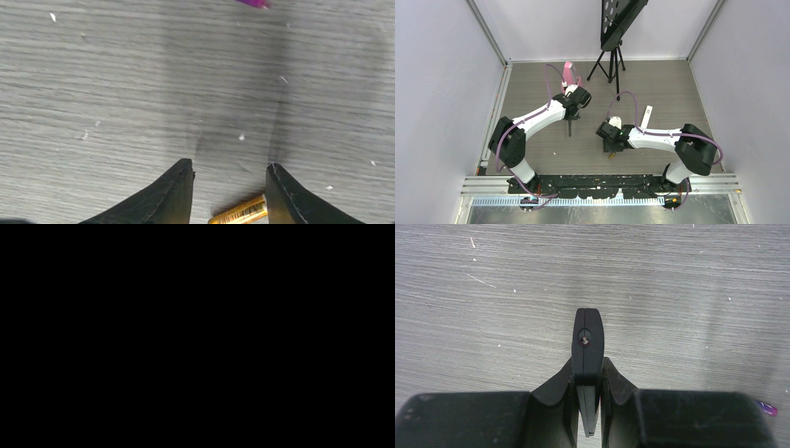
The gold battery at (239, 216) is at a depth of 0.16 m.
A straight line from the spot at pixel (6, 66) to the gold battery at (239, 216) would be 0.13 m long.
The real-world distance between the spot at pixel (7, 7) and the spot at pixel (102, 126) is approximately 0.06 m.
distance from the spot at pixel (219, 68) to the spot at pixel (7, 121) is roughly 0.11 m
Straight-line distance, the spot at pixel (31, 218) to the spot at pixel (60, 154): 0.06 m.
Looking through the camera, the spot at pixel (7, 7) is about 0.15 m away.
The distance between the lens and the spot at pixel (6, 66) is 0.16 m.
